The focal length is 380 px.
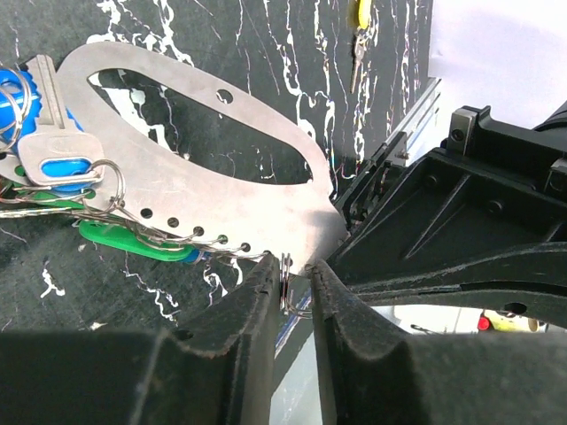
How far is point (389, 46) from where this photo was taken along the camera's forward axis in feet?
1.443

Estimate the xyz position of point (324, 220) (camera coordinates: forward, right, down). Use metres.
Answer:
(0.165, 0.018, 0.003)

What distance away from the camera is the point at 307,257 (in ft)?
0.519

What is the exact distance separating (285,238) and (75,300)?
0.103 m

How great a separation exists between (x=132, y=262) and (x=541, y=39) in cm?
63.0

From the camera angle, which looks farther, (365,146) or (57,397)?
(365,146)

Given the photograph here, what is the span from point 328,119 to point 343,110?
0.106 ft

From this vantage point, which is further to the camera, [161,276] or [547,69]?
[547,69]

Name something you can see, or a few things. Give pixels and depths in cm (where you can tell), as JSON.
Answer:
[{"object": "keys", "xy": [55, 133], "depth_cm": 12.9}, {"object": "small wire ring", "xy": [285, 285]}, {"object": "keyring", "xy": [223, 199]}]

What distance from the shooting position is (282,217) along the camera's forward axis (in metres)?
0.159

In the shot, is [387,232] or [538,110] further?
[538,110]

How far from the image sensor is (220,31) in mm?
216

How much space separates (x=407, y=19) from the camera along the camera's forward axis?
47.0 centimetres

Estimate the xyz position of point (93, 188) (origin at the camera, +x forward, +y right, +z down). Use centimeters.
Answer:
(13.4, -6.5, -0.8)

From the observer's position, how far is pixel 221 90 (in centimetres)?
18.7

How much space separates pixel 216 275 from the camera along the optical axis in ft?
0.866

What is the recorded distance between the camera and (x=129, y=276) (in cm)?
20.1

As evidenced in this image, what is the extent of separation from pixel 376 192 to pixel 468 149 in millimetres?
318
